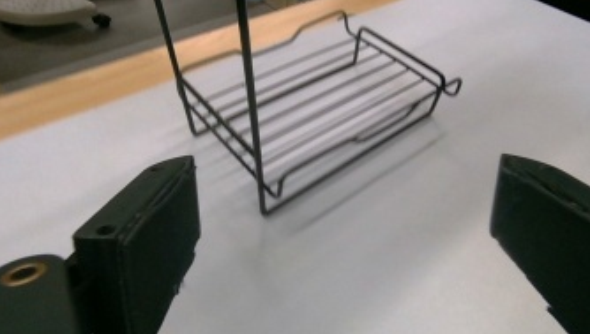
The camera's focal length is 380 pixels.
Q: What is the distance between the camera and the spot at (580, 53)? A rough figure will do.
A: It's roughly 45 cm from the lens.
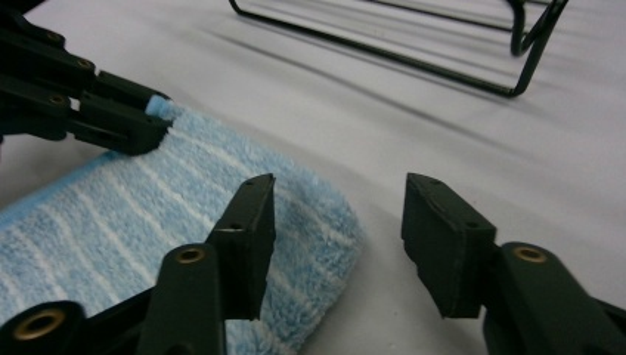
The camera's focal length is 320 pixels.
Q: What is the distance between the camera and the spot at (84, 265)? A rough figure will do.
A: It's roughly 12 cm from the lens.
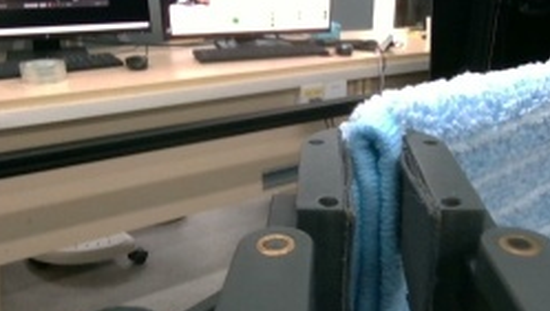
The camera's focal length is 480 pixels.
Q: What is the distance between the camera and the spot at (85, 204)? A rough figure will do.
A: It's roughly 130 cm from the lens.
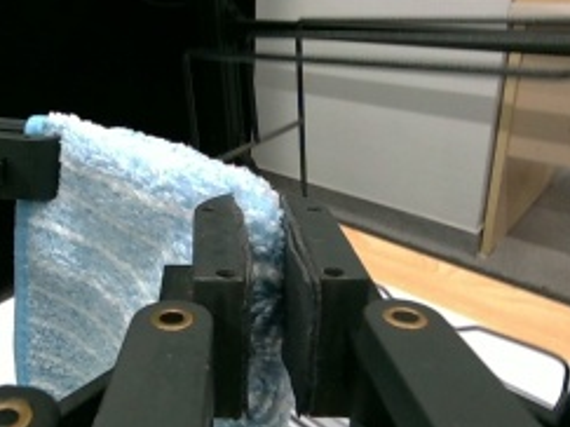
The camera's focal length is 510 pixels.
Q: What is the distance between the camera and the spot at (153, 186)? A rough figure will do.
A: It's roughly 14 cm from the lens.
